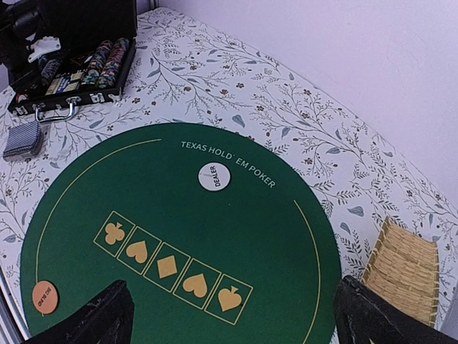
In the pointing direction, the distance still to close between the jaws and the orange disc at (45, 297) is 0.083 m.
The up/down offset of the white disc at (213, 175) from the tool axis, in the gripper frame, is 0.075 m down.
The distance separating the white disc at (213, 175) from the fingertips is 0.278 m.
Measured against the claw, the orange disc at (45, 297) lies left.
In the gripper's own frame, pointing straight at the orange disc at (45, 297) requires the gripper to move down.
